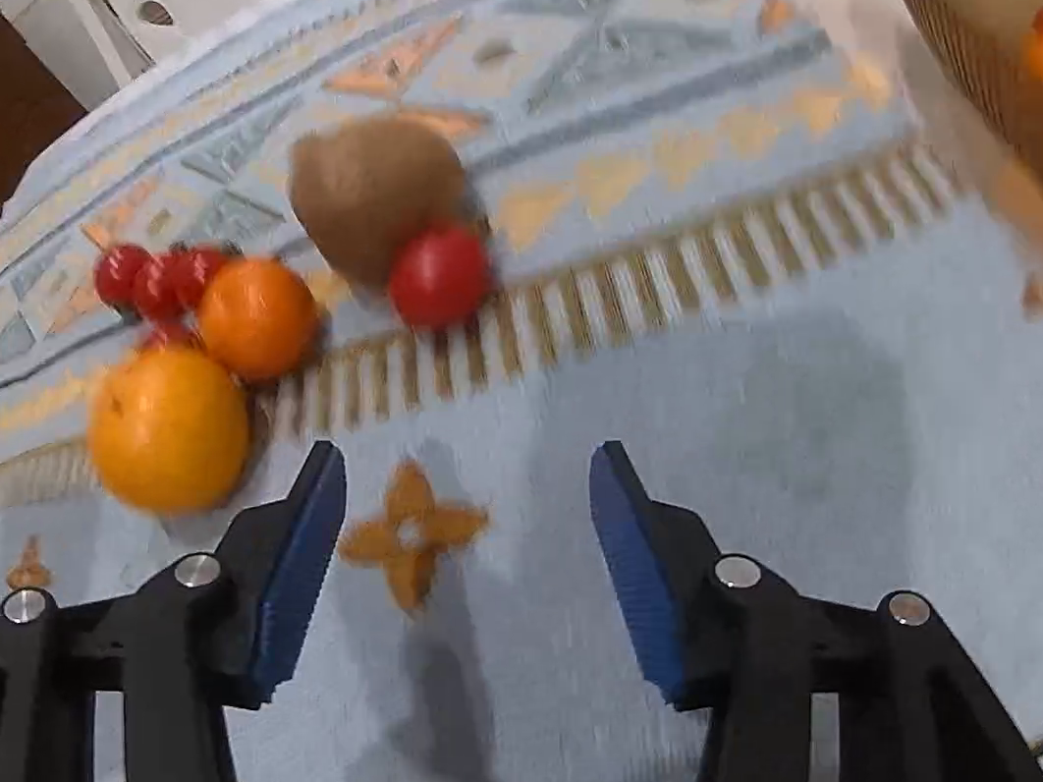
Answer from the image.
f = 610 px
For the quickest grab of the tangerine at pixel [258, 315], should the gripper parked at the right or left edge of the picture be used?
Options: left | right
=> left
Taking max over x of the image's centre point and the tangerine at pixel [258, 315], which would be picked, the object or the centre?
Options: the centre | the object
=> the centre
